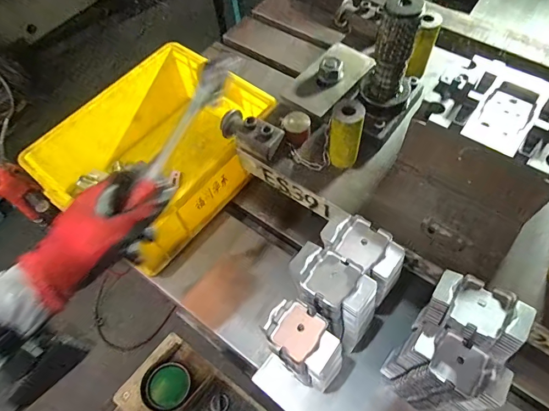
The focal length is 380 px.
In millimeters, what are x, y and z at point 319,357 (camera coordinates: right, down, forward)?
(44, 152, 378)

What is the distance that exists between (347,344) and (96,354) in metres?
1.193

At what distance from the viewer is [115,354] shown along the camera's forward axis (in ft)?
4.701

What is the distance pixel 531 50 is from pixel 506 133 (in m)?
0.419

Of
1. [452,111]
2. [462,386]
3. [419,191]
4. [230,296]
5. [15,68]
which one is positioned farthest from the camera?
[15,68]

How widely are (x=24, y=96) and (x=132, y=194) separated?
2502 mm

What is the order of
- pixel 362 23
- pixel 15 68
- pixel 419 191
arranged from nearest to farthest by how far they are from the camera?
pixel 419 191, pixel 362 23, pixel 15 68

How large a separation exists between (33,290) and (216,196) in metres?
0.356

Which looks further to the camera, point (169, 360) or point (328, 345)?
point (169, 360)

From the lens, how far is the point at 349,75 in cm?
60.0

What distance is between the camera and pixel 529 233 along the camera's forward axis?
474mm

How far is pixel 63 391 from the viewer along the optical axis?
134.7cm

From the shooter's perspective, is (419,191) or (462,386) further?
(419,191)

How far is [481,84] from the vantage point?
46.6 cm

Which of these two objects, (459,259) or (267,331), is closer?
(267,331)

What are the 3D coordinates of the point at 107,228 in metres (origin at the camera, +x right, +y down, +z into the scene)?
(-0.144, 0.020, 0.332)

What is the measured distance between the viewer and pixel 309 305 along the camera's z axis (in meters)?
0.413

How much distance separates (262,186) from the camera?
68.4 centimetres

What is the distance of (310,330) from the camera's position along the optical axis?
1.318 ft

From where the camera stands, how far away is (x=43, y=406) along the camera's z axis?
131.2cm

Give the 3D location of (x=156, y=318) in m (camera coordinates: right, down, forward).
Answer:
(-0.465, 0.448, 1.508)

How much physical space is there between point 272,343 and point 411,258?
0.207 m

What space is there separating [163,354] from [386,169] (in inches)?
19.37
